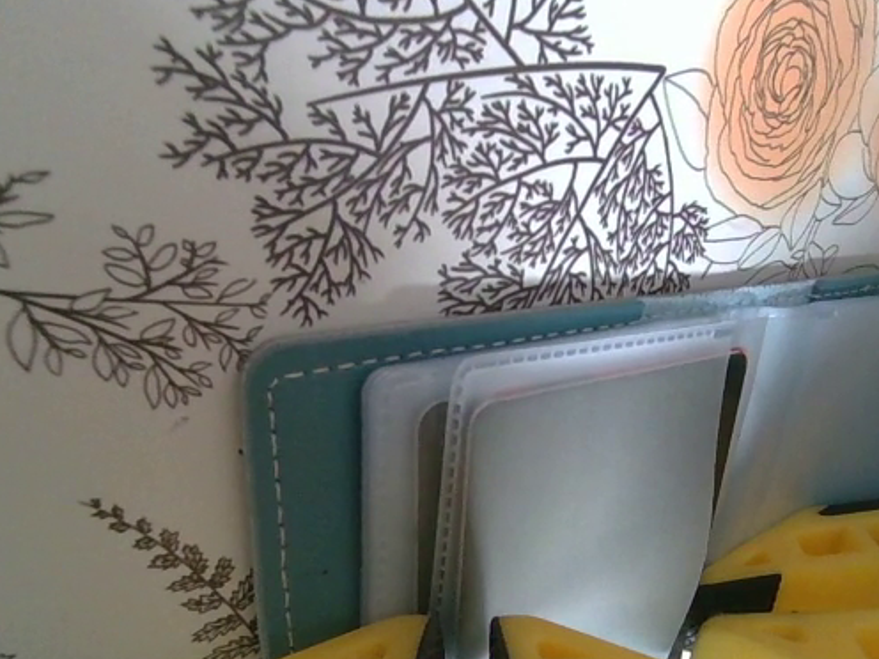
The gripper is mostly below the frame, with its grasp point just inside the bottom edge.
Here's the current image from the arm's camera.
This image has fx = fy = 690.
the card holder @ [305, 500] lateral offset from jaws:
Left 1.9 cm.
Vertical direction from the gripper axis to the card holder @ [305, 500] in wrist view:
Up.
